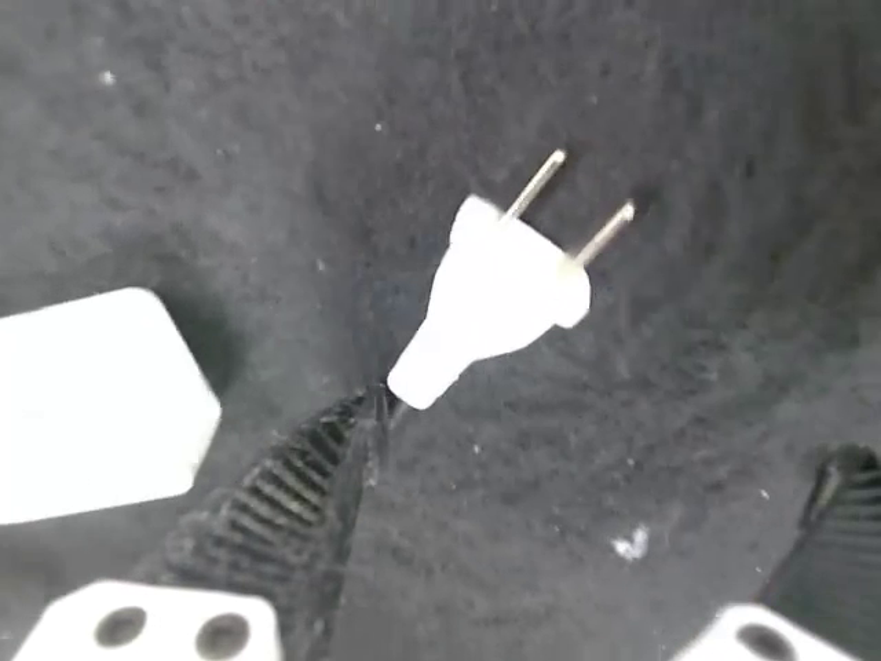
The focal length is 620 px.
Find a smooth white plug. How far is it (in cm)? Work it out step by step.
Position in the image: (504, 295)
Endpoints: (442, 257), (579, 322)
Size in the image = sqrt((579 - 442)^2 + (322 - 257)^2) = 152 px
Actual size: about 2.8 cm
Depth = focal length * actual size / size in the image = 620 * 2.8 / 152 = 11.4 cm
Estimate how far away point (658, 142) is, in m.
0.09
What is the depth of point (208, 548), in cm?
8.4
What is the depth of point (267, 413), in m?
0.12
